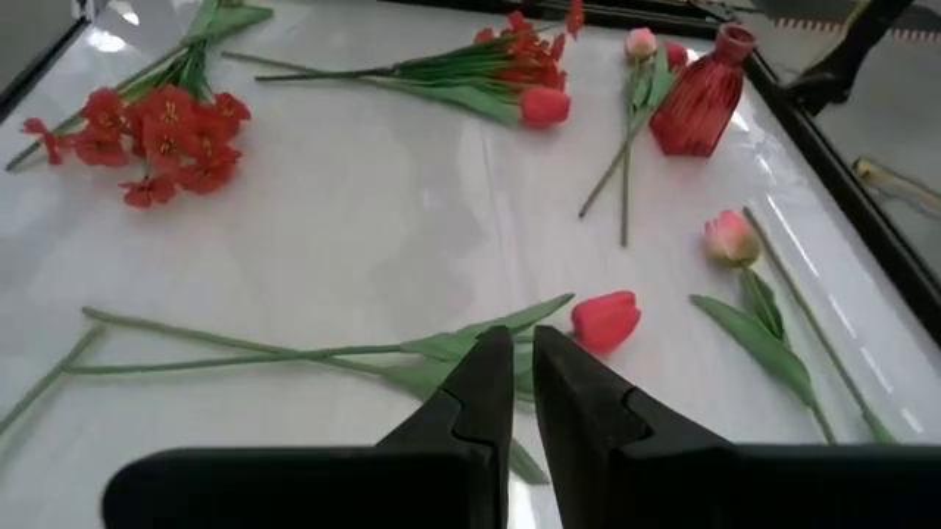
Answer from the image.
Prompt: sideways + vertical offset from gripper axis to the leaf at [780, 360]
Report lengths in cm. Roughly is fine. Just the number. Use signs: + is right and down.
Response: [19, 12]

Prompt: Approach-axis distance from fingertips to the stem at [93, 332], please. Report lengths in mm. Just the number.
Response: 153

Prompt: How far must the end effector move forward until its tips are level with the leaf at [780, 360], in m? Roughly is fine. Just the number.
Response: 0.18

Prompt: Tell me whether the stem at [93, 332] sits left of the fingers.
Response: yep

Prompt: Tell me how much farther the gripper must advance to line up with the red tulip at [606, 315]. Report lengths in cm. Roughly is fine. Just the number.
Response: 18

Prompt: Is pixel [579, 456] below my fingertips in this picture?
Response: yep

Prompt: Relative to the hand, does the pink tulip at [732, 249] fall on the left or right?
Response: right

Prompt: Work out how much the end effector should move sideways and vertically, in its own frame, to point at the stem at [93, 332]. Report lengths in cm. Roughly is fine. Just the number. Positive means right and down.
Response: [-24, 8]

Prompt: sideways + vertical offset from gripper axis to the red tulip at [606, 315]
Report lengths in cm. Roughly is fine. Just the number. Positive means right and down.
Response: [7, 8]

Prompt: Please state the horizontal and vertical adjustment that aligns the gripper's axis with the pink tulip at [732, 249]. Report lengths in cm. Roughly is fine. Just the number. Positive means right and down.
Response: [18, 6]

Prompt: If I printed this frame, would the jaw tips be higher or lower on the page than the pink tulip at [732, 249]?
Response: lower

